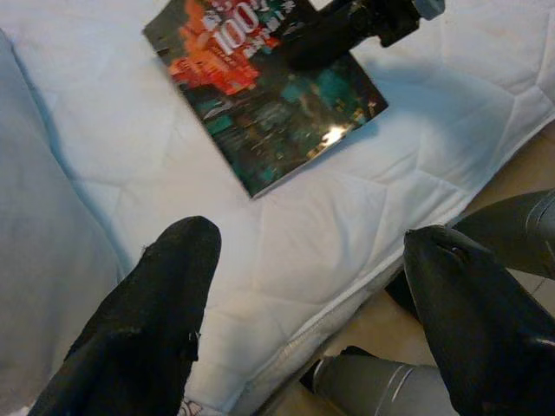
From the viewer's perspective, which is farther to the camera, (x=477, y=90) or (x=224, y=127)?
(x=477, y=90)

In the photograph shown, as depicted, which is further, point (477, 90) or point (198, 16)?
point (477, 90)

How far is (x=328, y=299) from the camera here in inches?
12.47

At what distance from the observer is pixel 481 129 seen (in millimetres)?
364

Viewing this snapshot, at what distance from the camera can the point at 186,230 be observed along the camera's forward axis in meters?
0.090

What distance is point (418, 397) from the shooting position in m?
0.296

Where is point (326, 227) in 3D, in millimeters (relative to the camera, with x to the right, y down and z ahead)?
(41, 15, 304)

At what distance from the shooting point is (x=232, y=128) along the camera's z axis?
31.7 centimetres

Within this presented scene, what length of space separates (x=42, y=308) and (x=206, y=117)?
0.680 feet

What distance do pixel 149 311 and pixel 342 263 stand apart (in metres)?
0.264

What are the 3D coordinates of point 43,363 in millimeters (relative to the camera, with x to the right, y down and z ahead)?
(-113, 74, 168)

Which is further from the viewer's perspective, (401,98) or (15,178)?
(401,98)

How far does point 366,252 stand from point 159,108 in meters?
0.239

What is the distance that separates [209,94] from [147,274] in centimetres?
28.1

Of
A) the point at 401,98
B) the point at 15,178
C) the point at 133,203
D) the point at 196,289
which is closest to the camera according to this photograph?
the point at 196,289

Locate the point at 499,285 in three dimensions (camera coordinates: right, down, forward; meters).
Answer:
(0.043, 0.015, 0.068)

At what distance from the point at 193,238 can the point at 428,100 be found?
1.094ft

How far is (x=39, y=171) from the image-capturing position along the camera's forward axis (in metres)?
0.211

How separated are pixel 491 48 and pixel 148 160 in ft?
1.226

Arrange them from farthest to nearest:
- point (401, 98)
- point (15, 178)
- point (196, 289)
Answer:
point (401, 98) > point (15, 178) > point (196, 289)

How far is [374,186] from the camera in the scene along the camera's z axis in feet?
1.051

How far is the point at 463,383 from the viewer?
0.232 ft

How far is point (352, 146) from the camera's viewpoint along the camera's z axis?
0.323m
